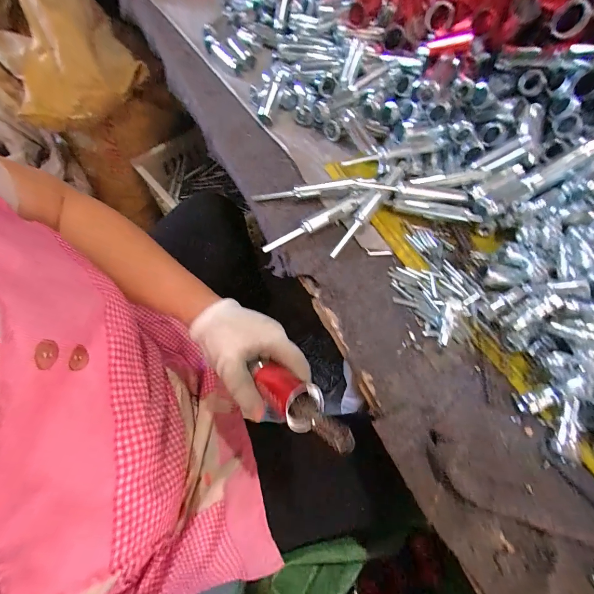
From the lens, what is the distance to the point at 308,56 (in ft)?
1.54

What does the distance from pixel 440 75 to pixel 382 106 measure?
7.9 cm

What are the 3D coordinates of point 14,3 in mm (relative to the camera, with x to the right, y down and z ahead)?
(-624, -648, 682)

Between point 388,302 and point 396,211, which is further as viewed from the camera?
point 396,211

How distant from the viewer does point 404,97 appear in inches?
17.13

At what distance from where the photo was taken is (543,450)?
28.2 centimetres

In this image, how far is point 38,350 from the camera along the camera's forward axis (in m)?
0.17

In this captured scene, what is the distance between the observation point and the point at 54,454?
0.17m

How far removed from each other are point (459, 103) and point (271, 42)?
0.34 meters

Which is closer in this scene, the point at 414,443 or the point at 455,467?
the point at 455,467

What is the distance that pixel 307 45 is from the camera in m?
0.47

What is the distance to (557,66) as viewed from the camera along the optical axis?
1.232ft

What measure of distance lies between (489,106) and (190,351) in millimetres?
542

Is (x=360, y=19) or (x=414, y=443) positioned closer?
(x=414, y=443)

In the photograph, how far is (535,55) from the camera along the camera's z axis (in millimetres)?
383

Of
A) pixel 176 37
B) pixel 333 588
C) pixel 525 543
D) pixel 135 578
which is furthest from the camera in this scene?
pixel 176 37

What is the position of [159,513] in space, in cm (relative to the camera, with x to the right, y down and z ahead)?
(-10.0, 15.7, 22.5)

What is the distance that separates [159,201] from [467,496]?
0.92 meters

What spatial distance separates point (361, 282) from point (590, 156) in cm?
29.7

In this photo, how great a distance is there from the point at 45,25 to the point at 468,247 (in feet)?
2.90

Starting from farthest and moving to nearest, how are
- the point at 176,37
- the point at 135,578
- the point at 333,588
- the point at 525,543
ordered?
the point at 176,37 → the point at 333,588 → the point at 135,578 → the point at 525,543

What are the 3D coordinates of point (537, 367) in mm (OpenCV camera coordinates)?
(241, 71, 309)

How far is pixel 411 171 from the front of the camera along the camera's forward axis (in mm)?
405
